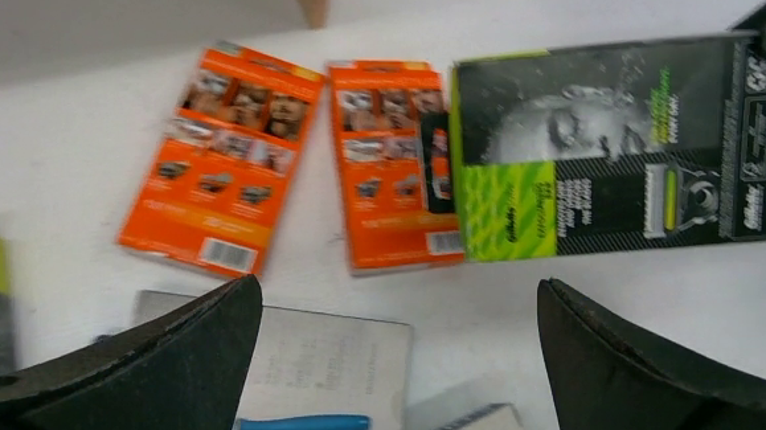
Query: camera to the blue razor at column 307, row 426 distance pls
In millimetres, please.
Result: 341mm
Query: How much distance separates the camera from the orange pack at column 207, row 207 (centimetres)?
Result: 38.2cm
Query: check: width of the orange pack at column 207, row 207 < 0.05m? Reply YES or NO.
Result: NO
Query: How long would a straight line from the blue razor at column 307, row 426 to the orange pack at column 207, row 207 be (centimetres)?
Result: 17.3cm
